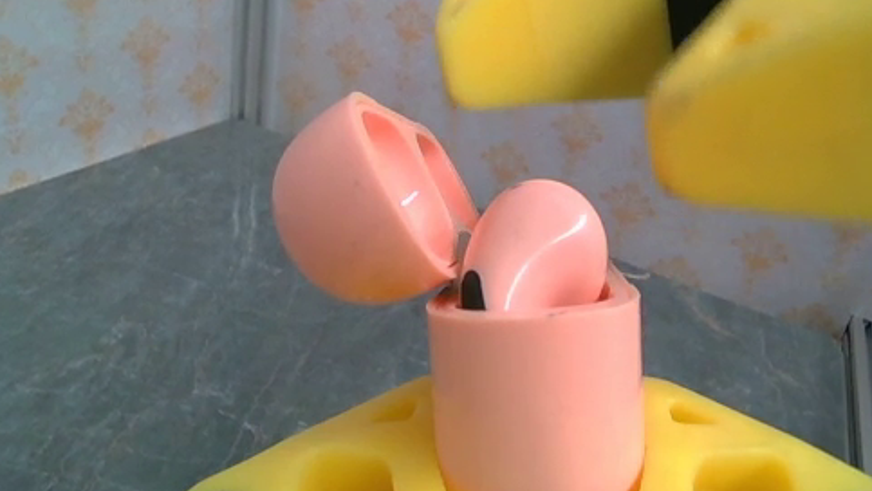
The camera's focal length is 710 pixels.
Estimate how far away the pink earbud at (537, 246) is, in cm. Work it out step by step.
Physical size ≈ 1.4 cm
Endpoints: (468, 246), (607, 246)
Size in pixels = 607 - 468 = 139 px
Depth = focal length · physical size / size in pixels = 710 · 1.4 / 139 = 7.2 cm
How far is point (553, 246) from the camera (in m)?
0.069
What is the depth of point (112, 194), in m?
0.635
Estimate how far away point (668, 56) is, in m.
0.155
